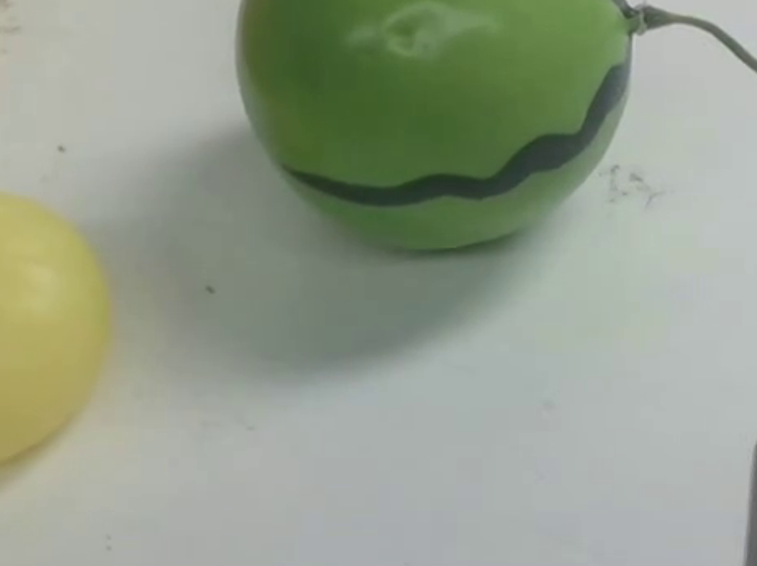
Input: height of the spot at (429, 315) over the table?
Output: 0 mm.
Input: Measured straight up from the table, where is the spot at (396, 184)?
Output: 38 mm.
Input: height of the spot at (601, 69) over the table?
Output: 48 mm.
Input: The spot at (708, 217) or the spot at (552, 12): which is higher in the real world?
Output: The spot at (552, 12).
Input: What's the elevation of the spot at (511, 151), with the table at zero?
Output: 42 mm.
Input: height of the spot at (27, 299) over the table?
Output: 32 mm.
